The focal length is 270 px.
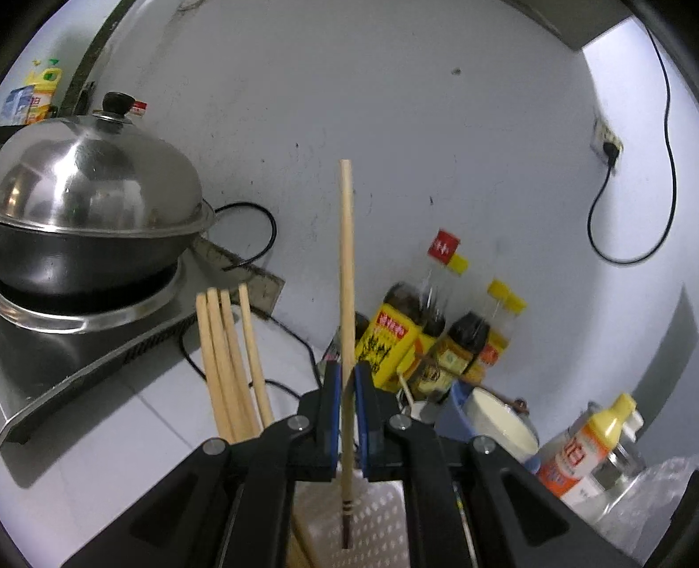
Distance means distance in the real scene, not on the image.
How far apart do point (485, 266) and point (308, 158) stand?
0.333 metres

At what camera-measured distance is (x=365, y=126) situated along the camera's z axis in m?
0.375

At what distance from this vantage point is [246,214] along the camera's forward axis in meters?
0.430

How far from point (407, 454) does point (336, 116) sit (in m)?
0.445

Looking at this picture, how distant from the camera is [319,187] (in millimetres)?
408

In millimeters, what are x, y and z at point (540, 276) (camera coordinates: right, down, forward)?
(333, -18, 390)

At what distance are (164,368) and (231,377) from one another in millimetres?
227

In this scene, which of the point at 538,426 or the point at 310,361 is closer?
the point at 310,361

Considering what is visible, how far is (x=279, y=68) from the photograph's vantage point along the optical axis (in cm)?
35.9

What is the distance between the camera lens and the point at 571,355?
0.410 metres

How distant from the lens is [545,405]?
0.441m

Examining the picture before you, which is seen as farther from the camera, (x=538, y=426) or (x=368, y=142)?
(x=538, y=426)

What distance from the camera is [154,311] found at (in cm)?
21.0

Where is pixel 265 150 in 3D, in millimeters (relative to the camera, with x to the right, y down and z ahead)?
(-138, -226, 401)

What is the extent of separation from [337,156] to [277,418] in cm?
37.8

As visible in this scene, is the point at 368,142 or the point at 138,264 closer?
the point at 138,264

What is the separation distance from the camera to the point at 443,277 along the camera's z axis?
14.13 inches
